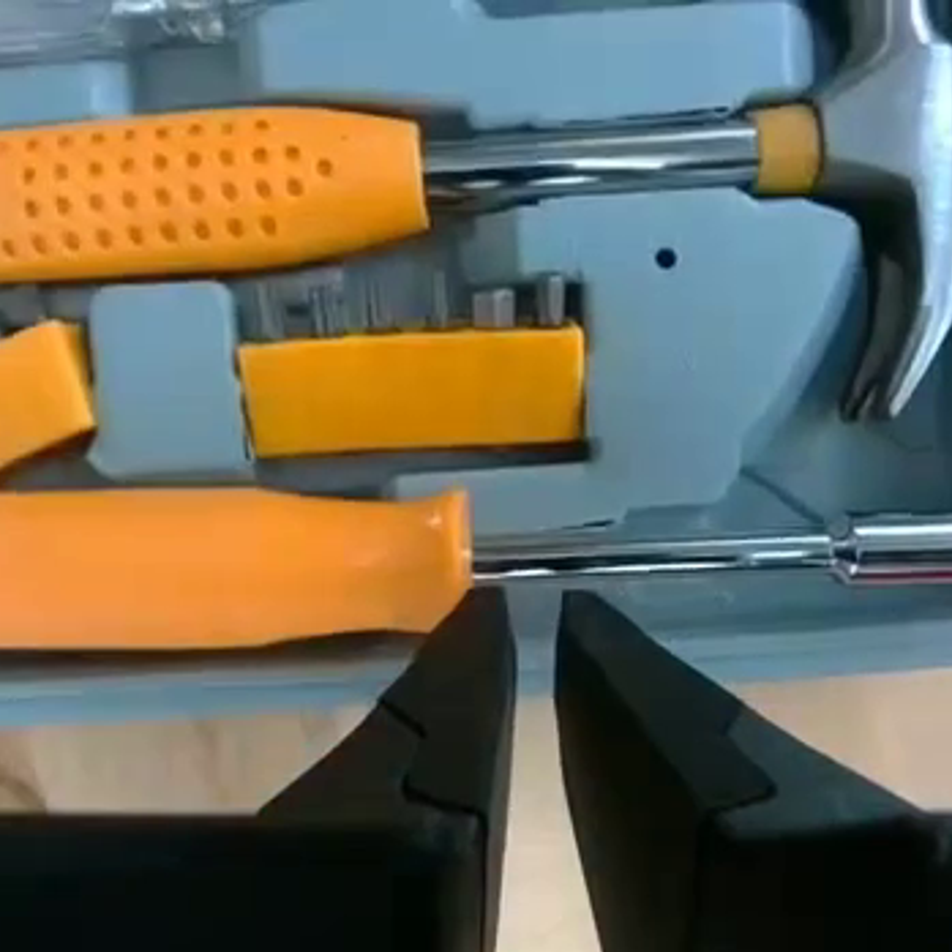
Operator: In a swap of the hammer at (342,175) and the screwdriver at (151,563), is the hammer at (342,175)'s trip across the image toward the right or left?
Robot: Left.
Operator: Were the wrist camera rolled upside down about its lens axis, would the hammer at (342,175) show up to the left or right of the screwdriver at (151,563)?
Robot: Left.
